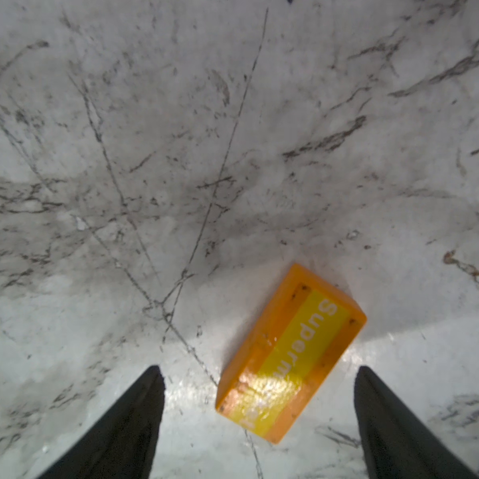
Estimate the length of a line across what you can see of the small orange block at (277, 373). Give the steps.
Physical size: about 5.9 cm
Edges: (243, 427), (333, 287)
Size in the image = sqrt((333 - 243)^2 + (427 - 287)^2) = 166 px
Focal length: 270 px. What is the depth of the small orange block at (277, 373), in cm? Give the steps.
Depth = focal length * physical size / size in the image = 270 * 5.9 / 166 = 9.6 cm
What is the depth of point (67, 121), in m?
0.093
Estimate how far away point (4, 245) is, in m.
0.101
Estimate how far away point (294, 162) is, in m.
0.095
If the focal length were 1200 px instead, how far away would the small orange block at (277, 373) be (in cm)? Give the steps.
Depth = focal length * physical size / size in the image = 1200 * 5.9 / 166 = 42.7 cm
